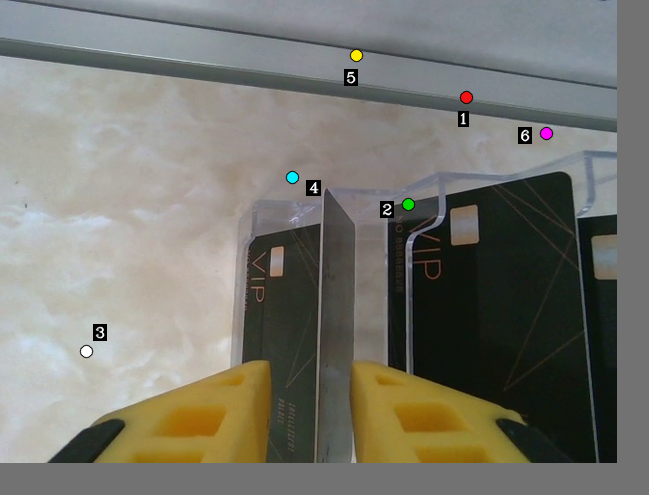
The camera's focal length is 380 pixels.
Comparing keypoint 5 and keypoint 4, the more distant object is keypoint 5.
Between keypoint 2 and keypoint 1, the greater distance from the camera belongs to keypoint 1.
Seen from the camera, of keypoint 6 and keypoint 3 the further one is keypoint 6.
